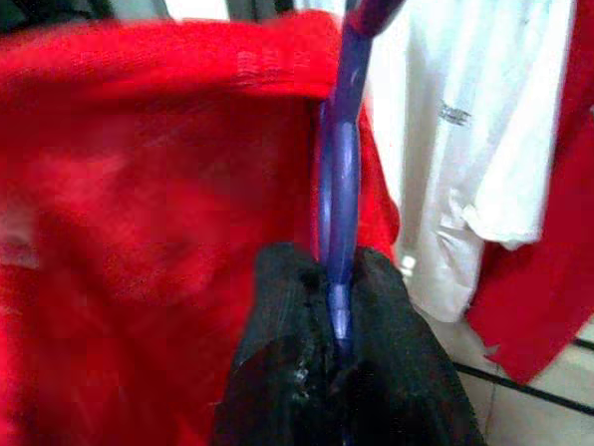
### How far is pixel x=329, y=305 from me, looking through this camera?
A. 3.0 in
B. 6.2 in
A. 3.0 in

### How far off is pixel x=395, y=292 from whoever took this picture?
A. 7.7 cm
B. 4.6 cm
A. 7.7 cm

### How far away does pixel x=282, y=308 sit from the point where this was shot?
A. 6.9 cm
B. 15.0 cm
A. 6.9 cm

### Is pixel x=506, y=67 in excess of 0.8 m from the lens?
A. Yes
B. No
B. No

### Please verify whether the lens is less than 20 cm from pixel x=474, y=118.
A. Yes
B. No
B. No

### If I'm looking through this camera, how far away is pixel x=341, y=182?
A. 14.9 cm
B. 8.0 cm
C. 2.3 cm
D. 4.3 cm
B. 8.0 cm

